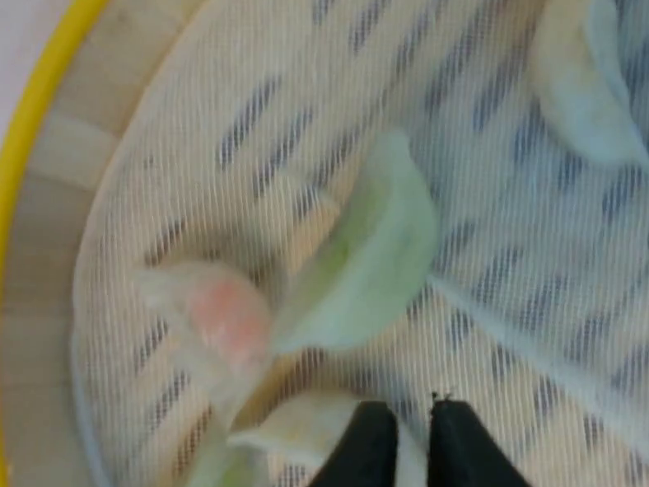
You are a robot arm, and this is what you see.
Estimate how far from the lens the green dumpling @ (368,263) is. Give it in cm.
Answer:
approximately 17.1 cm
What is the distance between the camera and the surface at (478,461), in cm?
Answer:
approximately 9.2 cm
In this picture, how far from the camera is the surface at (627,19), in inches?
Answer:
approximately 6.6 in
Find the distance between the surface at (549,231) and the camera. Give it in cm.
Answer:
approximately 17.7 cm
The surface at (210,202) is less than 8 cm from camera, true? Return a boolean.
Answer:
false
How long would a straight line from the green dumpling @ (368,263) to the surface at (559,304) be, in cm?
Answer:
approximately 4.8 cm
